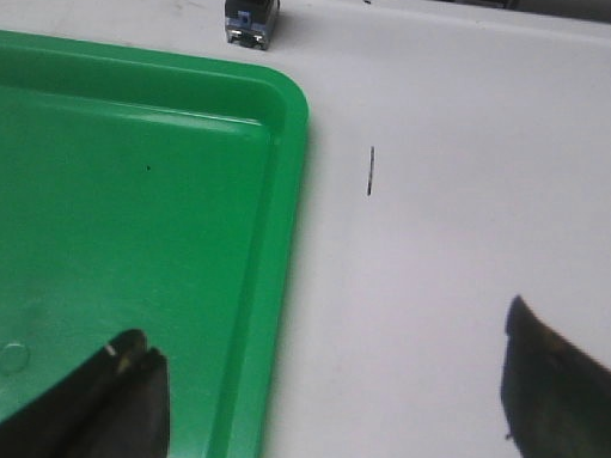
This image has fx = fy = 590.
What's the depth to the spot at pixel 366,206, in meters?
0.366 m
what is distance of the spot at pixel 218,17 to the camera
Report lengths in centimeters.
43.6 cm
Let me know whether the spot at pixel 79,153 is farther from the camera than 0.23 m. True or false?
True
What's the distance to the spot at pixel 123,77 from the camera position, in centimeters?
37.5 cm
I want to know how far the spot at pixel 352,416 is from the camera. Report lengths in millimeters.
305 mm
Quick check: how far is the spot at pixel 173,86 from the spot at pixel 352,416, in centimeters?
22.7 cm
